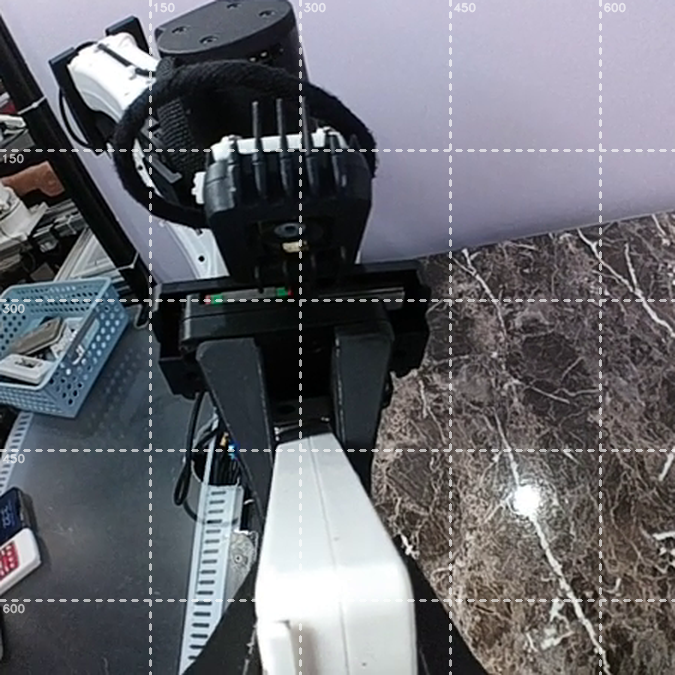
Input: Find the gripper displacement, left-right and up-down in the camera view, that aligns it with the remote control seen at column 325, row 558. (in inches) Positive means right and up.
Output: -0.1, 1.2
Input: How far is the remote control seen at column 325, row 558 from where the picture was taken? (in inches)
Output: 2.5
